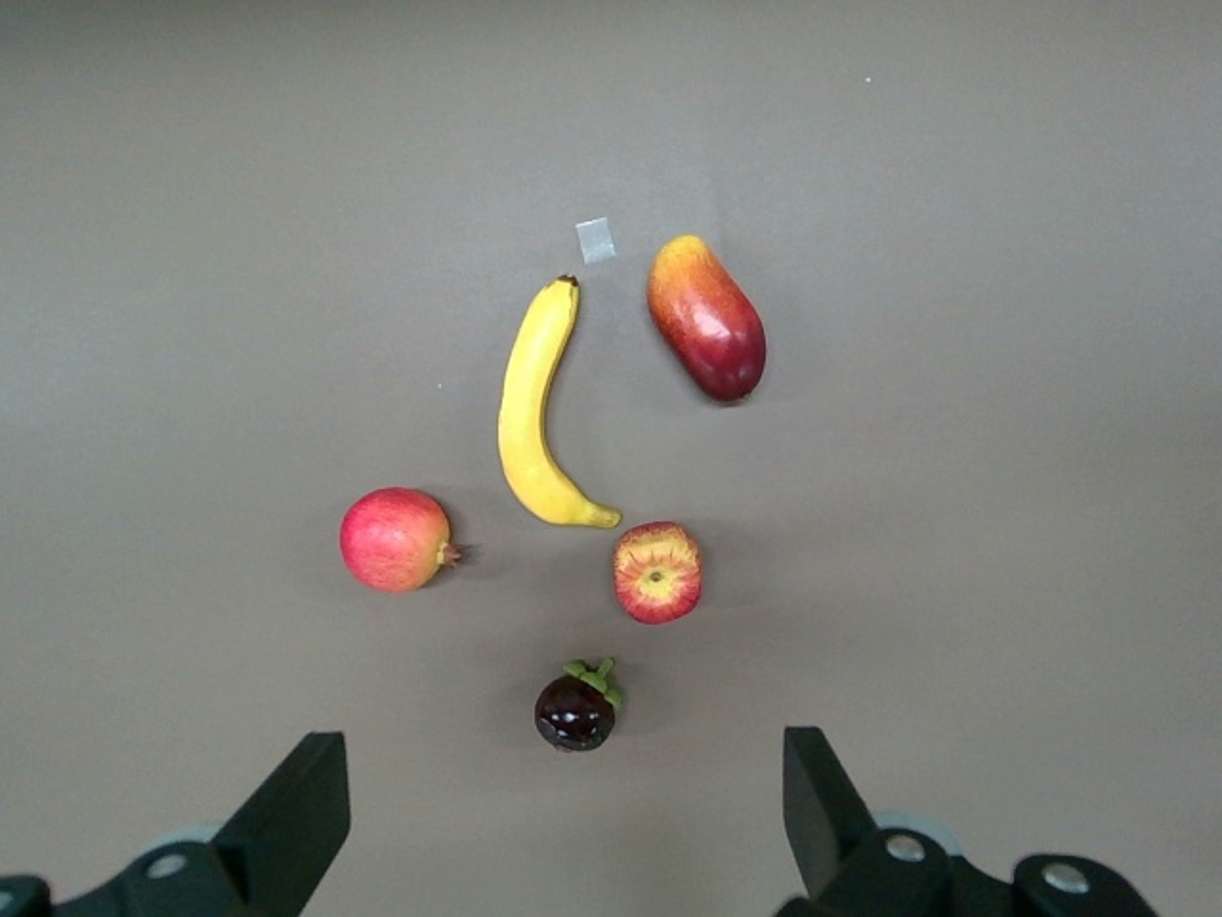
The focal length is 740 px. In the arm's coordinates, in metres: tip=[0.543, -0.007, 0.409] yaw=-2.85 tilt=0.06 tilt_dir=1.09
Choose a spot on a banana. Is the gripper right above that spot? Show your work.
Banana: at (537, 478)
Where the gripper would land: (628, 475)
Gap right in the image ≈ -0.066 m
Gap up in the image ≈ 0.002 m
Image right, in the arm's axes = (cos(yaw), sin(yaw)) = (cos(-2.85), sin(-2.85)) = (-0.958, -0.287)
Image up, in the arm's axes = (-sin(yaw), cos(yaw)) = (0.287, -0.958)
Move = gap right · image right + gap up · image up = -0.066 · (-0.958, -0.287) + 0.002 · (0.287, -0.958) = (0.064, 0.017) m
Target = tip + move = (0.543, -0.007) + (0.064, 0.017) = (0.607, 0.010) m
Length of the move = √(0.064² + 0.017²) = 0.066 m
Lined up (within 0.02 m)? 0.066 ≥ 0.02, so no
